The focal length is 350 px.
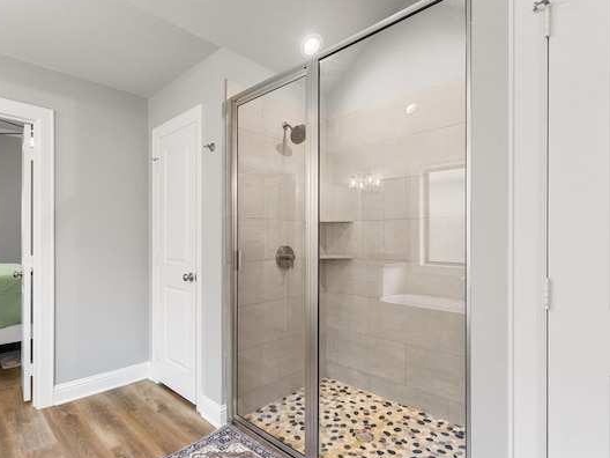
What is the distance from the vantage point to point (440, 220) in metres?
2.07

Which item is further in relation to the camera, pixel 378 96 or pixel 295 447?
pixel 378 96

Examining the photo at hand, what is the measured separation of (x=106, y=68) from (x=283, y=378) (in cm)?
258

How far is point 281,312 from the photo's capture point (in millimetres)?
2196

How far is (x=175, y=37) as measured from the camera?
7.41 ft

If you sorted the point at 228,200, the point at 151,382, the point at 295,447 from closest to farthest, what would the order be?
1. the point at 295,447
2. the point at 228,200
3. the point at 151,382

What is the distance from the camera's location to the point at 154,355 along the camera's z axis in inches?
119

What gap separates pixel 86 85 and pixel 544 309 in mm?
3336

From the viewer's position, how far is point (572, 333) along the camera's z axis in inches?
41.7

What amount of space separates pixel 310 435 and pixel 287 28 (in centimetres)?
250

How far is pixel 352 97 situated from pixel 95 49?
1785mm

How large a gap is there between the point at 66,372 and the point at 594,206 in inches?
132

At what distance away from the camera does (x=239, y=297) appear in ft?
7.60

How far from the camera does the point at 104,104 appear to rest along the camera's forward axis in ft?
9.49

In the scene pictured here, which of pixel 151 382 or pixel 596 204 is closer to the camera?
pixel 596 204

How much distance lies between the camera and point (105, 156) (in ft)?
9.53

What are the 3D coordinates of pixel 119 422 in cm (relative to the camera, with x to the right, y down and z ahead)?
(-126, 132, 233)

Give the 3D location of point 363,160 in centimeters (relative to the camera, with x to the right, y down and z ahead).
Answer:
(42, -49, 252)

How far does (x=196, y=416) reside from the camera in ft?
7.95

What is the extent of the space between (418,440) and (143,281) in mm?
2505

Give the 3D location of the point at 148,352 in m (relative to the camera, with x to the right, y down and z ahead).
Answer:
(-1.42, 1.12, 3.12)

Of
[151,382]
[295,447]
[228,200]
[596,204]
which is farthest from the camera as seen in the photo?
[151,382]

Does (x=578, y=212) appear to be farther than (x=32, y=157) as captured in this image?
No
